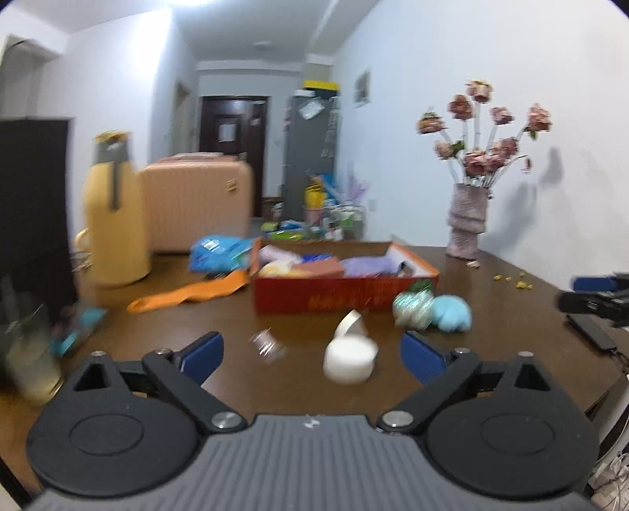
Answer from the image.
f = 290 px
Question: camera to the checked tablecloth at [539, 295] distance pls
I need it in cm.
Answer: Can't see any checked tablecloth.

Question: What's the 3D distance the spot at pixel [221, 60] to the orange box at [346, 301] in cm?
Answer: 484.9

